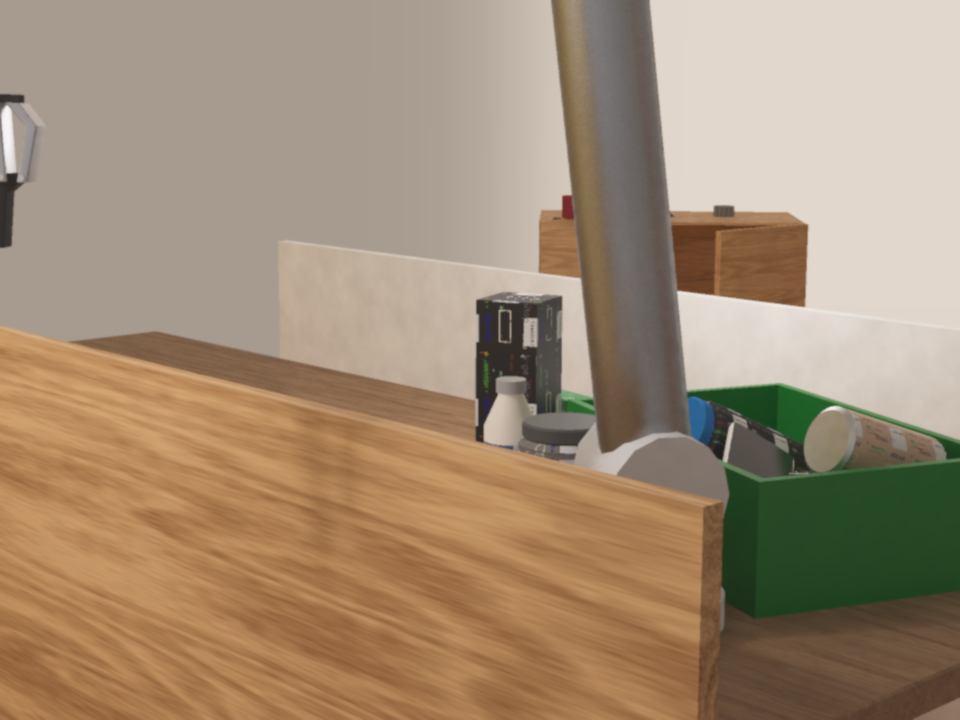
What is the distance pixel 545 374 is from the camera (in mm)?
1801

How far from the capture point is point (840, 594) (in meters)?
1.449

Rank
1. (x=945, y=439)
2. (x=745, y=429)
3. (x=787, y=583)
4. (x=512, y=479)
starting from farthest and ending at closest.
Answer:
(x=745, y=429) → (x=945, y=439) → (x=787, y=583) → (x=512, y=479)

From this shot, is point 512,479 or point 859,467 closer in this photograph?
point 512,479

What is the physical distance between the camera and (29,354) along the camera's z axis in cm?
169.3

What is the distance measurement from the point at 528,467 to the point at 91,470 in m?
0.618

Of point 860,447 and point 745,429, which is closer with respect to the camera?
point 860,447

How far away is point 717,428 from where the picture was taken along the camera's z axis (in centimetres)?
167.5

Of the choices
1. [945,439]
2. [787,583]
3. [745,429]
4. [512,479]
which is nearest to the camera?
[512,479]

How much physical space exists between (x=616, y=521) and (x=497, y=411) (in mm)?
562

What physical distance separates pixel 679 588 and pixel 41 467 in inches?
33.55

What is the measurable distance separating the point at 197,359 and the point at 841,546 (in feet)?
4.782

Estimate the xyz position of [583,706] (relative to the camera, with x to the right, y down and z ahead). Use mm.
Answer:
(72, 239, 1153)

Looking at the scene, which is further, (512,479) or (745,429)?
(745,429)

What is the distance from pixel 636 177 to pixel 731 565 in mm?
369

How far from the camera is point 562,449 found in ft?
4.837

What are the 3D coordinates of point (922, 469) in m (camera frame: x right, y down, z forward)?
(0.387, 0.096, 1.461)

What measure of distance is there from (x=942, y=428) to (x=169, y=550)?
1.052 m

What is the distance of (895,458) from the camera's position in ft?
4.916

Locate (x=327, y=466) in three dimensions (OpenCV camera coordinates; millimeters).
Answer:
(-122, 86, 1341)

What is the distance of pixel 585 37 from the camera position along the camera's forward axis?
4.183ft

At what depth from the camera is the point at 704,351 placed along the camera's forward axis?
2.392 m

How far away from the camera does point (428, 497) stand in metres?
1.251
